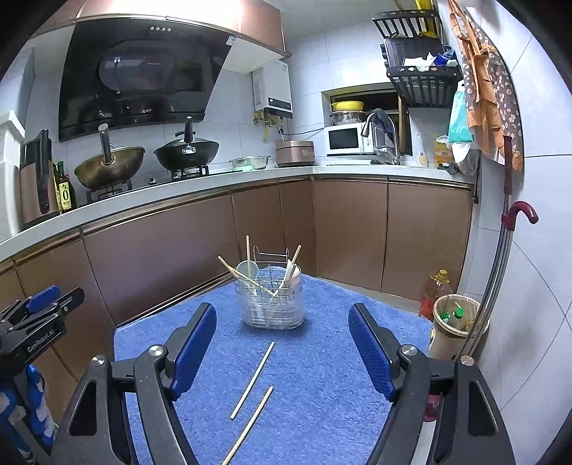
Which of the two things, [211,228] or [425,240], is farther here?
[425,240]

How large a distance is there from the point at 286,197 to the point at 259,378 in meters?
0.88

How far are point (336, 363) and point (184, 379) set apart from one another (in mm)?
362

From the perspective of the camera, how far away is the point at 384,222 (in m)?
1.05

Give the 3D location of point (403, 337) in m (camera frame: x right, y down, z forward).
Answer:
(0.258, 0.187, 0.390)

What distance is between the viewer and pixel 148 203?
0.56m

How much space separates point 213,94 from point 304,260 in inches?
50.33

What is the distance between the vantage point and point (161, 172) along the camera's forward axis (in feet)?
3.47

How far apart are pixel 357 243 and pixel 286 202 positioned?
461 mm

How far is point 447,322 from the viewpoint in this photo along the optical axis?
0.61m

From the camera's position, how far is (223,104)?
125.9 cm

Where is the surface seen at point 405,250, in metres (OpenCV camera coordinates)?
(0.637, 0.008, 1.014)

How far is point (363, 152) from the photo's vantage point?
4.700ft

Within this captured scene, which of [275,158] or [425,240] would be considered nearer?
[425,240]

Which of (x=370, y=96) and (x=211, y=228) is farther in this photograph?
(x=370, y=96)

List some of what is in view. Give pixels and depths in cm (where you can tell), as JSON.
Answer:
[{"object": "wire caddy", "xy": [273, 304]}, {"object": "blue towel", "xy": [321, 357], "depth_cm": 37.8}]

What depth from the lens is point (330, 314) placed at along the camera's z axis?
1.645 feet

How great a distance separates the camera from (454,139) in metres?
0.56
